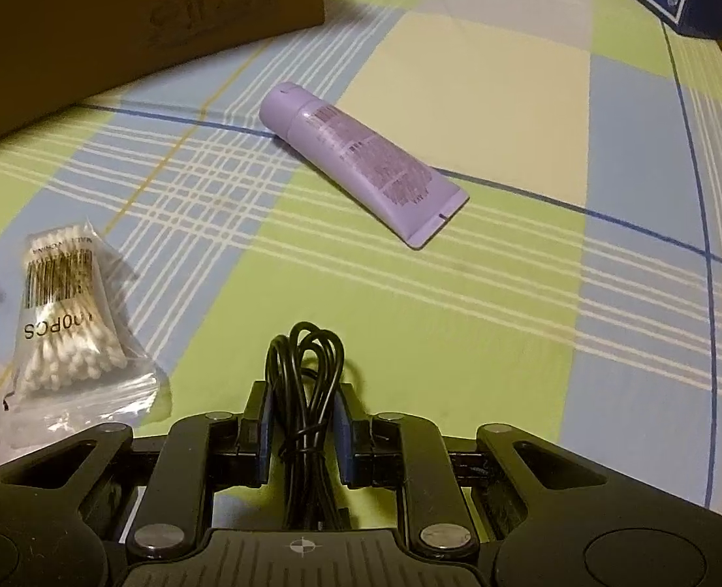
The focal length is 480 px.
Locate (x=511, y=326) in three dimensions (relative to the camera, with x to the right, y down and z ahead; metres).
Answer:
(0.062, 0.013, 0.194)

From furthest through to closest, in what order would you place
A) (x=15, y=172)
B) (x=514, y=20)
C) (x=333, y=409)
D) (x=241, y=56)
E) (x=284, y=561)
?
(x=514, y=20) → (x=241, y=56) → (x=15, y=172) → (x=333, y=409) → (x=284, y=561)

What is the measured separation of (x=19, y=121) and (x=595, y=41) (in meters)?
0.442

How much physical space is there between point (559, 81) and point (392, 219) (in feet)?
0.573

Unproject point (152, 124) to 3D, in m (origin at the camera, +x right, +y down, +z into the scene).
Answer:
(-0.126, -0.104, 0.268)

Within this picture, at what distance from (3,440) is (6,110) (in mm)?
238

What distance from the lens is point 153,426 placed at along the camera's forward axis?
168 millimetres

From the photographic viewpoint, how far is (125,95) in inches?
11.32

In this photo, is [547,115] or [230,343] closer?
[230,343]

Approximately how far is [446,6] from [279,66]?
15.7 cm

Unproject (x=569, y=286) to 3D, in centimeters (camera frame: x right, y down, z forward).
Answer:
(9.3, -0.2, 20.3)

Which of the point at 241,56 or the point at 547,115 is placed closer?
the point at 547,115

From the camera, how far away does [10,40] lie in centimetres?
22.2

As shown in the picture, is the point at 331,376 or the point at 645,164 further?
the point at 645,164

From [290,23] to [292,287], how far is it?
222 mm

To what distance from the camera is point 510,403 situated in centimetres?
17.6

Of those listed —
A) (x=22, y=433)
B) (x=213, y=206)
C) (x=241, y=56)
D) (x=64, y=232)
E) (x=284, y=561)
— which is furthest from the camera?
(x=241, y=56)

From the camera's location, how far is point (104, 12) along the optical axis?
9.54 inches

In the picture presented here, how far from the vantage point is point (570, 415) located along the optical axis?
17.3 centimetres

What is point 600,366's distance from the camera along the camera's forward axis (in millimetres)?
183

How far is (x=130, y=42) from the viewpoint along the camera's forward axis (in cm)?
26.9

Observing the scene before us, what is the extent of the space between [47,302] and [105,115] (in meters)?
0.170

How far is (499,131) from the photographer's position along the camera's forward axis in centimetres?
25.7
